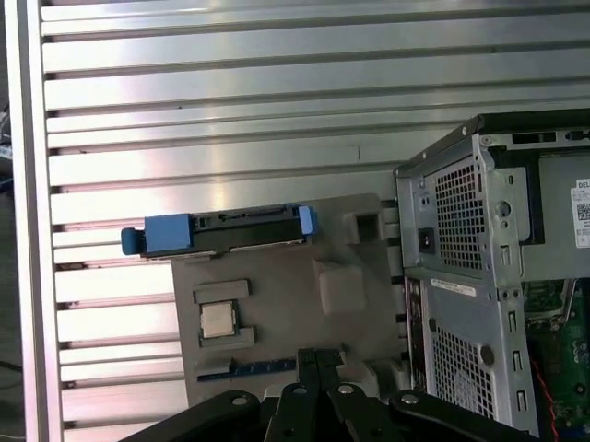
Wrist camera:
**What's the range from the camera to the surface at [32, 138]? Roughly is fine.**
38 centimeters

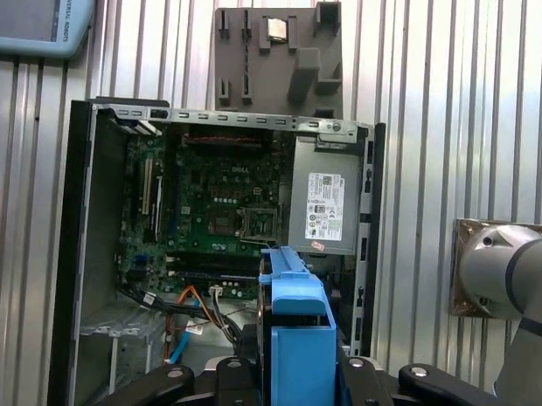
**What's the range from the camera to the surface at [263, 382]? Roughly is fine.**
11 centimeters

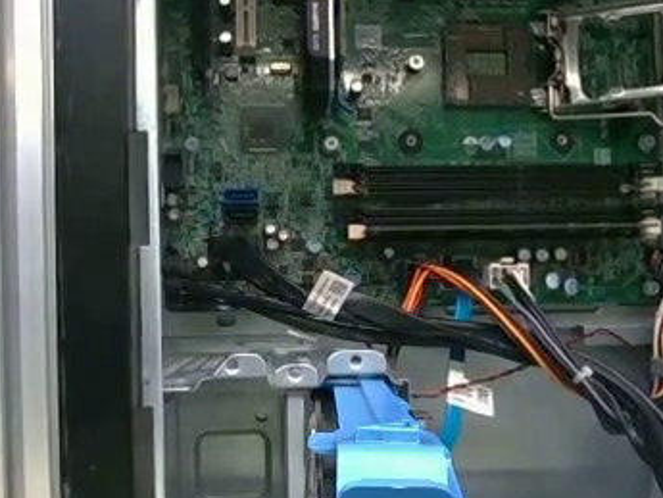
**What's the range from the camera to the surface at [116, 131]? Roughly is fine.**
21 centimeters

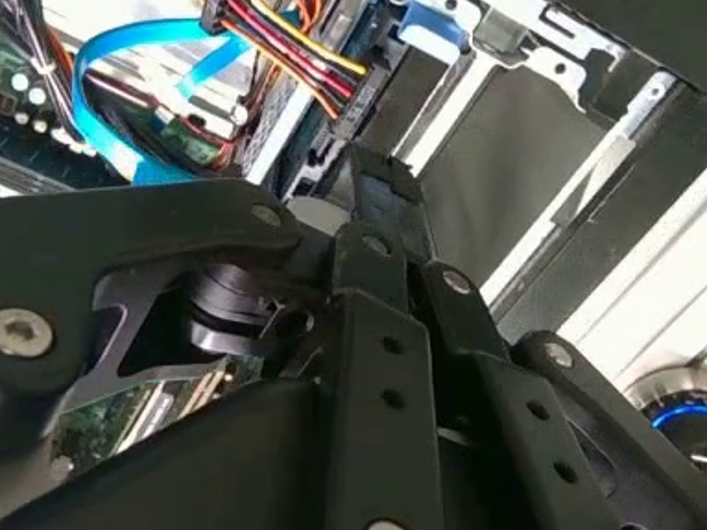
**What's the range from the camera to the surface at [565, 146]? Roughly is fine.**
26 centimeters

